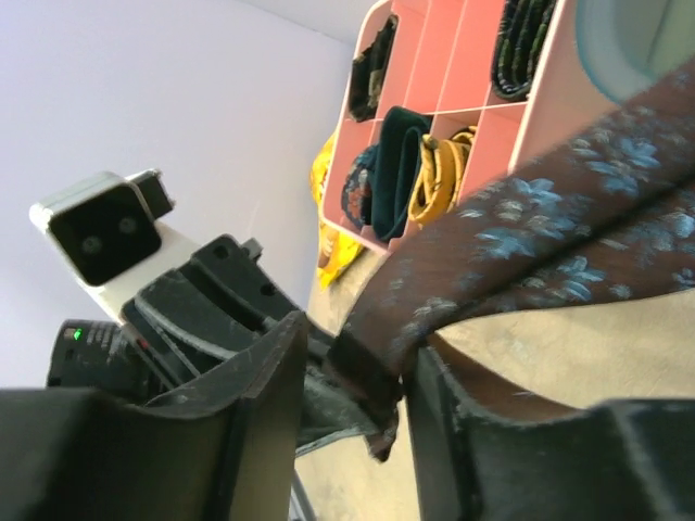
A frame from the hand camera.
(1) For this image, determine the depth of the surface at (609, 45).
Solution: 7.4 inches.
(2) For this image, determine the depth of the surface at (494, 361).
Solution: 13.1 inches.
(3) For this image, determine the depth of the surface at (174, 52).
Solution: 25.4 inches.
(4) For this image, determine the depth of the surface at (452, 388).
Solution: 3.2 inches.
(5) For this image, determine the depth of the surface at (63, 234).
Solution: 7.3 inches.
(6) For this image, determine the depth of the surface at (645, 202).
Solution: 4.4 inches.
